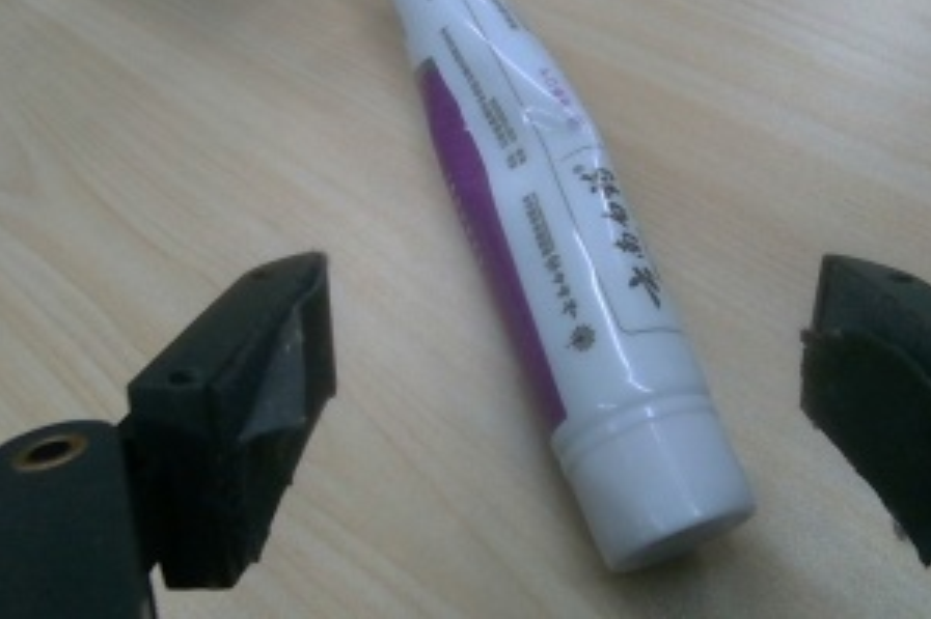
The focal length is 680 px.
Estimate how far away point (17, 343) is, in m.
0.17
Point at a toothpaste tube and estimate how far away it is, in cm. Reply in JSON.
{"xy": [642, 452], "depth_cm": 11.1}
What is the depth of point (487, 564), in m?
0.13
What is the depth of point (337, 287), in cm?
16.5
